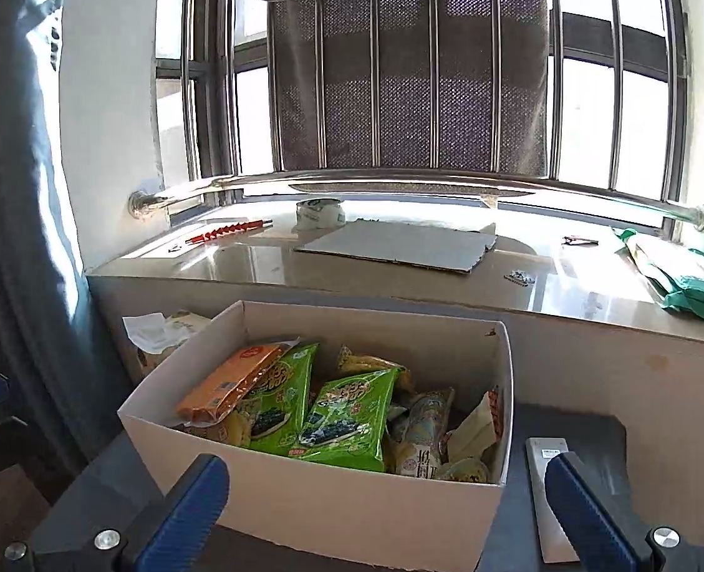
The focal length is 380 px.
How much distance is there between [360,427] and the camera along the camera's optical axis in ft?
0.856

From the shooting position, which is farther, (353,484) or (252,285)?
(252,285)

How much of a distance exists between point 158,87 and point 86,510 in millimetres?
902

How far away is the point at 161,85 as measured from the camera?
0.784 m

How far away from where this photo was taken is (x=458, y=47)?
0.666m

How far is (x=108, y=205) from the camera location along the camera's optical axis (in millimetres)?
695

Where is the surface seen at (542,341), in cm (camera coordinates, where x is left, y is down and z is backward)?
(-20.6, 5.5, -37.7)

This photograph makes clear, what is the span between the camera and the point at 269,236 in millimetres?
704

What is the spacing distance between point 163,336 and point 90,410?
333 millimetres

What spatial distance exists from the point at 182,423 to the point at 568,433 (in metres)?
0.399

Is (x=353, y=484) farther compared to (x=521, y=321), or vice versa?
(x=521, y=321)

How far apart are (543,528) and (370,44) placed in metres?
0.888

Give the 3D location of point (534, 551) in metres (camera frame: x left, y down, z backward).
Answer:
(-0.148, 0.213, -0.231)

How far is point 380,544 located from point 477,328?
0.220 meters

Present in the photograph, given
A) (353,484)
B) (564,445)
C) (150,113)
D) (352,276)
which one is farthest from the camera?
(150,113)

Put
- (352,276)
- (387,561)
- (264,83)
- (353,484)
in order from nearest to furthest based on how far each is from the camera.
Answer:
(353,484) → (387,561) → (352,276) → (264,83)

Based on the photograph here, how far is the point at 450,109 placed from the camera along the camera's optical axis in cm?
73.0

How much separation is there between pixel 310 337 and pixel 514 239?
417 millimetres

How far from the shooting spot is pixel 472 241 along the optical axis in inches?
23.51

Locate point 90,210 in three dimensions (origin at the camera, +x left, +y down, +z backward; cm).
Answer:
(53.4, -17.6, -64.6)

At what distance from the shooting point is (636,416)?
1.169ft

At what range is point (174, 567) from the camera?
65 millimetres

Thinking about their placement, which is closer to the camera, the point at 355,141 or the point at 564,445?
the point at 564,445
